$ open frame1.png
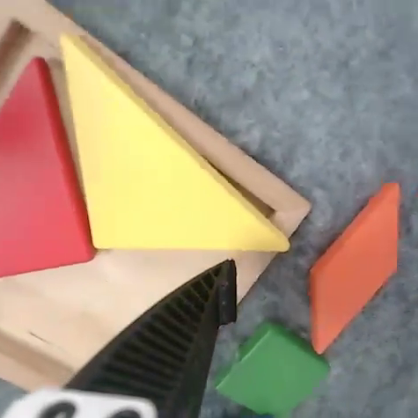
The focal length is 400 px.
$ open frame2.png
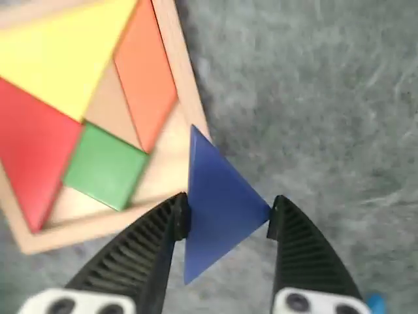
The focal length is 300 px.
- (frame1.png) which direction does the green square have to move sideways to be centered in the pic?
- left
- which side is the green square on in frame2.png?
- left
